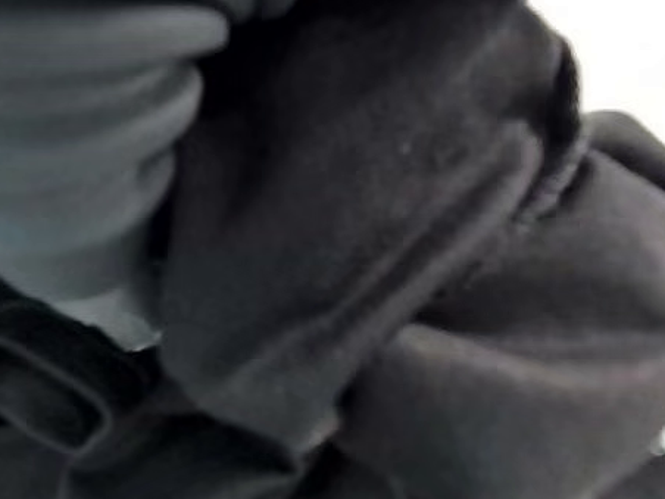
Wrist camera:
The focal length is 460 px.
the spot at <328, 309> z-depth (m): 0.07
the spot at <121, 253>–the spot at <328, 309> distance (m): 0.03
camera range to the spot at <425, 106> (m): 0.07
depth to the spot at <480, 445> (m): 0.07
the spot at <530, 374> z-depth (m): 0.08
